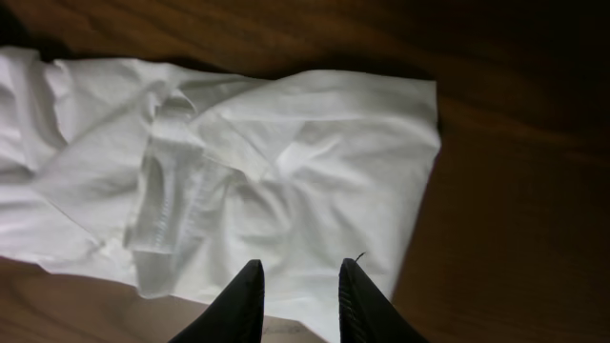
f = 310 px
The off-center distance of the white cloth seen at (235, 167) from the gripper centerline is 2.0 in to the left.
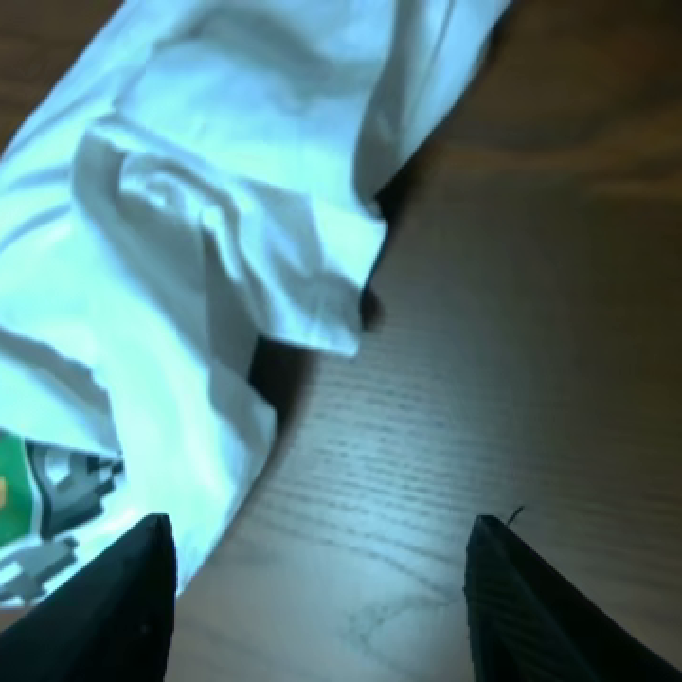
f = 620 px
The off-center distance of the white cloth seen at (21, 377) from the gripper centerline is 5.6 in to the left.
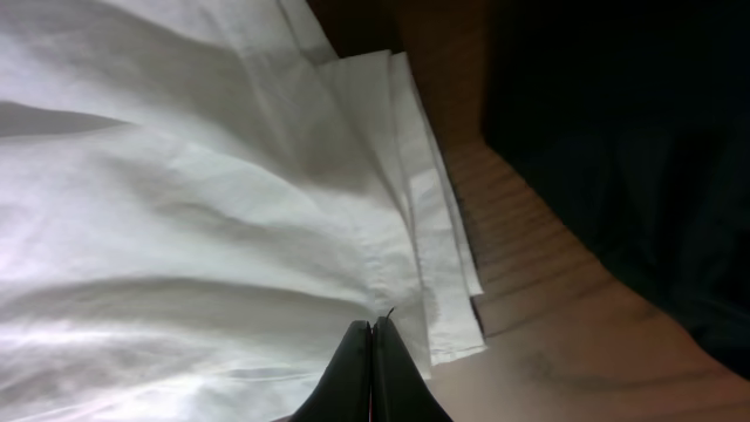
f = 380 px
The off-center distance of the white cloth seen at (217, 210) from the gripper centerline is 2.4 in to the left.
